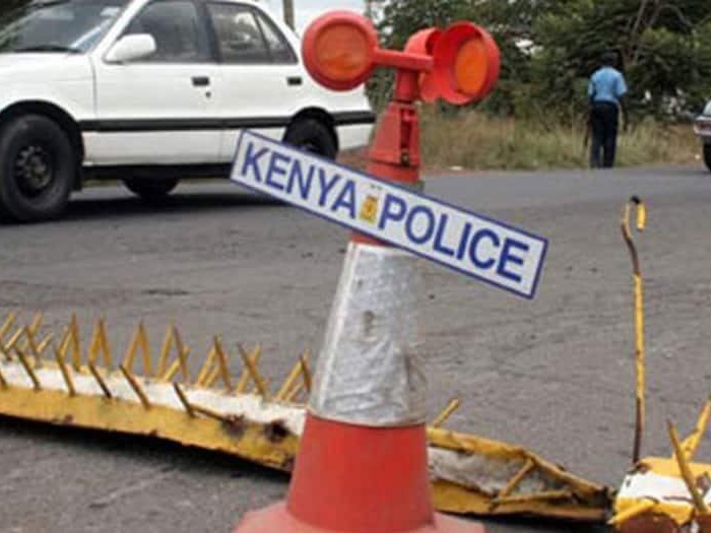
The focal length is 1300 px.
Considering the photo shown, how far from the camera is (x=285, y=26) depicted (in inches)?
402

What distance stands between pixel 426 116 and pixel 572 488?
18072 mm

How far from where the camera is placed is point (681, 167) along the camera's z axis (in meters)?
20.0

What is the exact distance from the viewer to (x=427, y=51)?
8.45 feet

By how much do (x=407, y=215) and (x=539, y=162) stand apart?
56.3ft

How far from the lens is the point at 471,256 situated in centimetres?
243

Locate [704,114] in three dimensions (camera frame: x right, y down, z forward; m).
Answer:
(4.69, -2.05, 17.56)

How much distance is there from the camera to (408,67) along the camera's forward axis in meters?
2.57

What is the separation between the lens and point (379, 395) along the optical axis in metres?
2.55

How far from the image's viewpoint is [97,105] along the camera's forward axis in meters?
8.65

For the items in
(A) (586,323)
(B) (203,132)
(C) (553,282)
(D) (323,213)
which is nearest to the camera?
(D) (323,213)

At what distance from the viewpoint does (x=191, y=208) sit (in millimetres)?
10103

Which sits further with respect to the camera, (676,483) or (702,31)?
(702,31)

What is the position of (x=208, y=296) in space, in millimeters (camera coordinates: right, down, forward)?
(-662, 137, 5875)

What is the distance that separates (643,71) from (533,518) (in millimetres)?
28373

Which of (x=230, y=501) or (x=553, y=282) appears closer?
(x=230, y=501)

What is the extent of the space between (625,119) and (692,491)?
74.4 feet

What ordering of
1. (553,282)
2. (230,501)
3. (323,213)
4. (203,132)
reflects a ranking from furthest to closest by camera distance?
(203,132)
(553,282)
(230,501)
(323,213)

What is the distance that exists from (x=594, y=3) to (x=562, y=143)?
12168 mm

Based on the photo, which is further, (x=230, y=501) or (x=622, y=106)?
(x=622, y=106)

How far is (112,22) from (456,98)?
22.2ft

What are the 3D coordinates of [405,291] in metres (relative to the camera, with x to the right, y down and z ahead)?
(0.10, 0.05, 2.58)

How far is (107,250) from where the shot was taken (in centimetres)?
736
